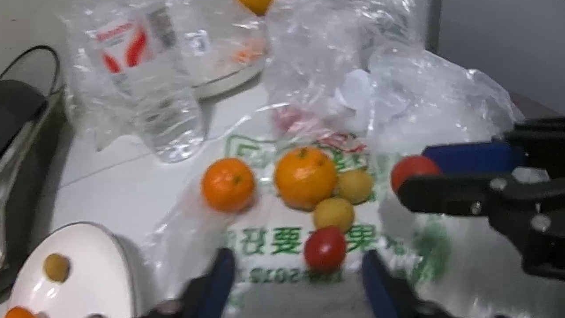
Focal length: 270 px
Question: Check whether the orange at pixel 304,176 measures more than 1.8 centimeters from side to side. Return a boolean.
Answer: true

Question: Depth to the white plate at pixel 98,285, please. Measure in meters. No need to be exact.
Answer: approximately 0.16 meters

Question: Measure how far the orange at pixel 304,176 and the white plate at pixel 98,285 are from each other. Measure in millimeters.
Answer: approximately 184 millimeters

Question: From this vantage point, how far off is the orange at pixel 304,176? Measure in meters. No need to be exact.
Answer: approximately 0.18 meters

